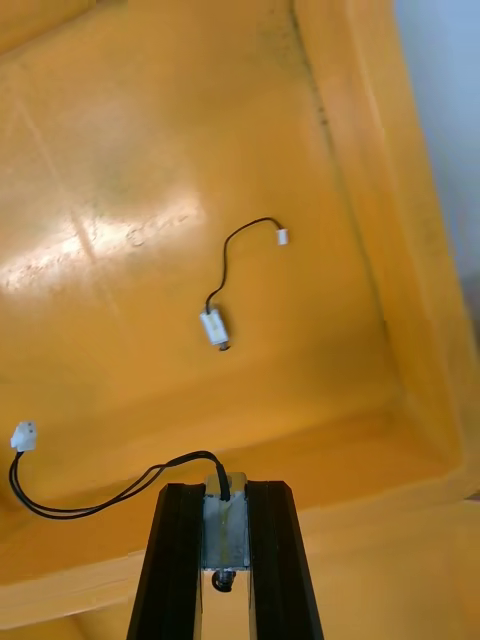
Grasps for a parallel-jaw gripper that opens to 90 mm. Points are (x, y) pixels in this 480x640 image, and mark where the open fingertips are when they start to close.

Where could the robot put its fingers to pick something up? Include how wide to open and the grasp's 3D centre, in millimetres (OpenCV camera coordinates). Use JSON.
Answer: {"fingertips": [[191, 331], [240, 316]], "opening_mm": 32, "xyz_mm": [-9, 8, 240]}

